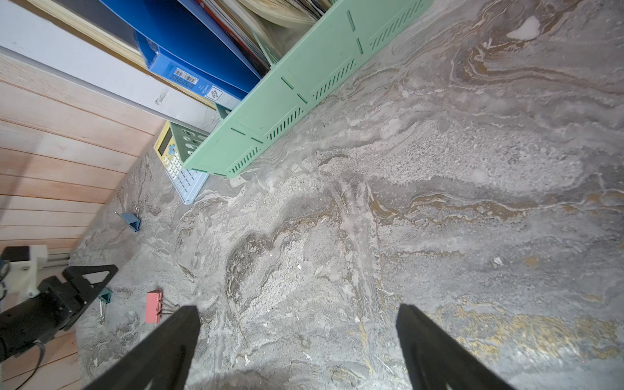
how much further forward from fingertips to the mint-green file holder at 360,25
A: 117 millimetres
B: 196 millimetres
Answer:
B
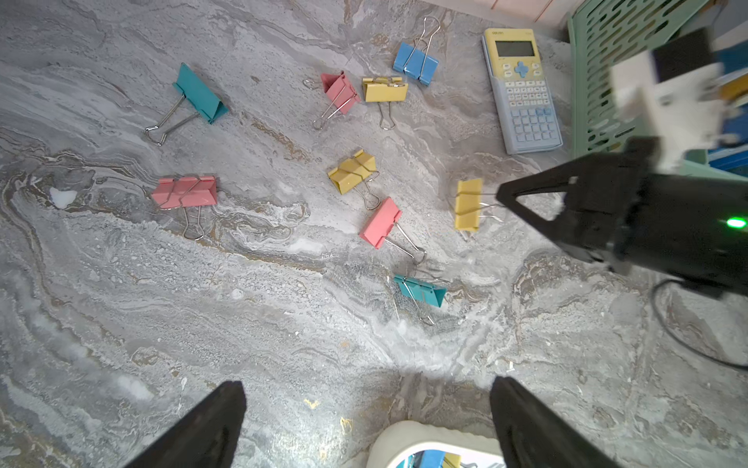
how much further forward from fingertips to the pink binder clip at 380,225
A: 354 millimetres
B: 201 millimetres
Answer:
B
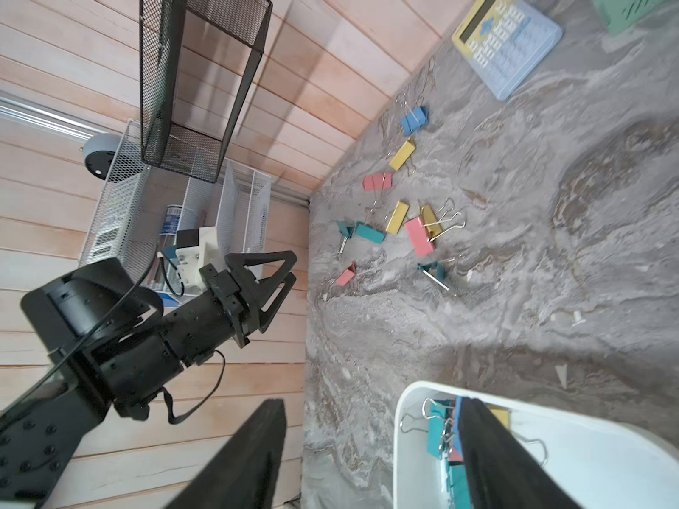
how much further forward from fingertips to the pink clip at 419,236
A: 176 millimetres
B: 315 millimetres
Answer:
B
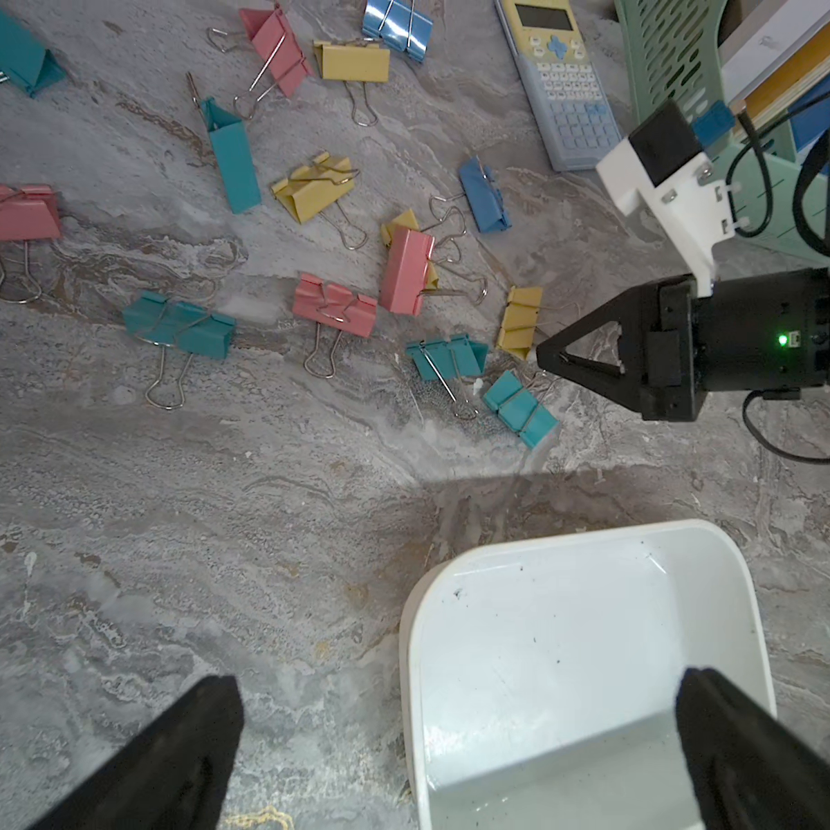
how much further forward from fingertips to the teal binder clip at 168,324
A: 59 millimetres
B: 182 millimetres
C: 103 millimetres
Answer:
B
